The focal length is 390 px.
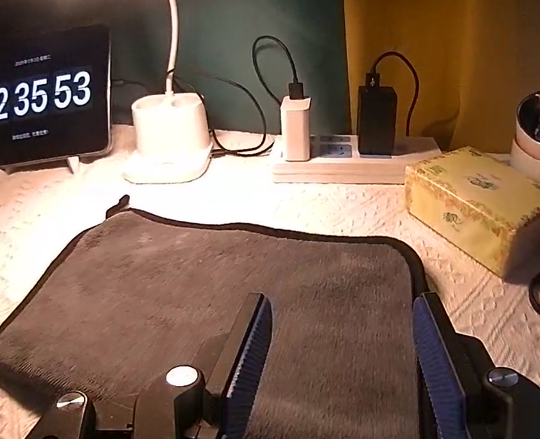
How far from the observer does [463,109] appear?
1.269 ft

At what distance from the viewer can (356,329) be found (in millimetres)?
237

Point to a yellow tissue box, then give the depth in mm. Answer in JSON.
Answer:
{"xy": [481, 202], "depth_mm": 267}

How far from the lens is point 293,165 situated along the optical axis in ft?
1.31

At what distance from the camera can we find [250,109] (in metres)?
0.47

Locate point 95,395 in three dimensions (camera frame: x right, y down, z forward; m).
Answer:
(-0.102, 0.098, 0.190)

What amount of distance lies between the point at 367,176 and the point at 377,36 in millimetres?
159

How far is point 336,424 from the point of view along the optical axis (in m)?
0.17

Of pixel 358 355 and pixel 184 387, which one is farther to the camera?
pixel 358 355

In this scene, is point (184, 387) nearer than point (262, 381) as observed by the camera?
Yes

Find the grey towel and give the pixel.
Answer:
[245,285]

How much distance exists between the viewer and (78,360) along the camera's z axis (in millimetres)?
213

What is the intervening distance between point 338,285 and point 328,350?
0.06 m

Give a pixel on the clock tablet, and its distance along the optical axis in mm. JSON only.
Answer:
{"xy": [36, 97], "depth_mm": 448}

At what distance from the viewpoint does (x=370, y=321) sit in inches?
9.44

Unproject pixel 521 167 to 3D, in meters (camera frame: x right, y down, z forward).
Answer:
(0.226, -0.046, 0.300)

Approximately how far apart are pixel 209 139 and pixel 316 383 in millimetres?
342

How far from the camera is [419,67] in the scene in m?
0.39

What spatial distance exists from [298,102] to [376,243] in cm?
16.7

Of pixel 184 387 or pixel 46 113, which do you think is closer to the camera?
pixel 184 387
